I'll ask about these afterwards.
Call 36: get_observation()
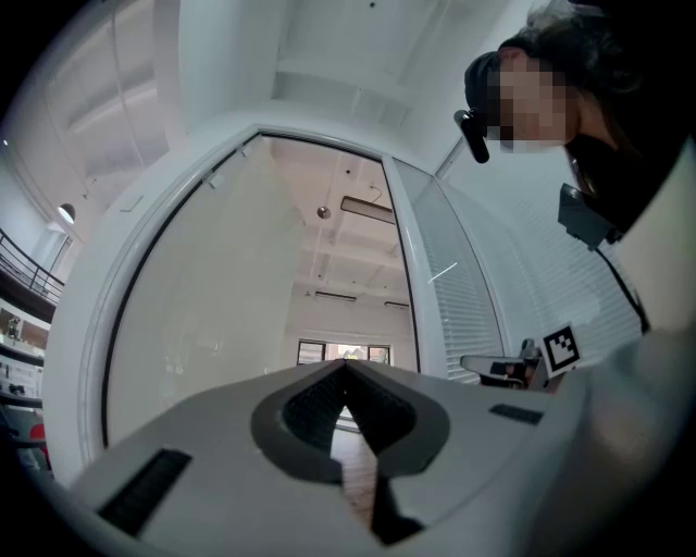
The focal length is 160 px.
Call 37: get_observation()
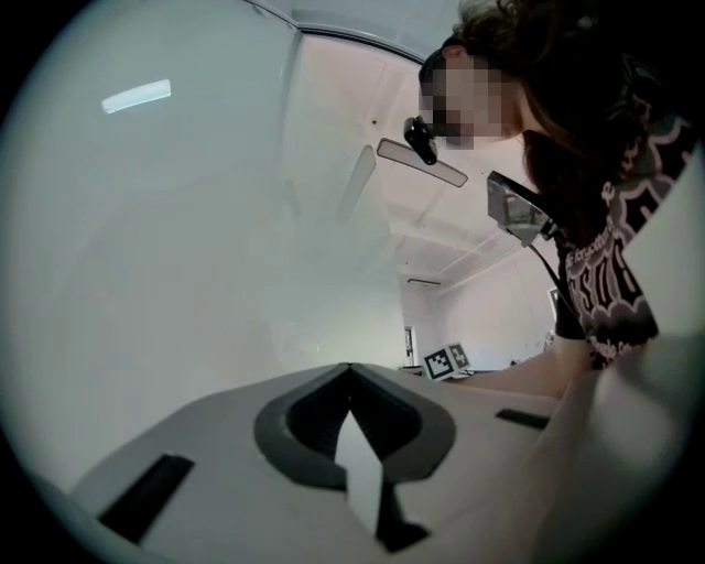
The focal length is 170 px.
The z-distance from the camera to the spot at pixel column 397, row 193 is 267 cm.
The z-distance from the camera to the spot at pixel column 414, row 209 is 298 cm.
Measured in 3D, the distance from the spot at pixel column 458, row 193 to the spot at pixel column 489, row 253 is 236 cm.
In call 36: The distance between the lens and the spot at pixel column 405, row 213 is 66 cm.
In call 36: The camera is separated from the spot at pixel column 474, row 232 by 76 cm.
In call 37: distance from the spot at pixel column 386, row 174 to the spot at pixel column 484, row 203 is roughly 210 cm
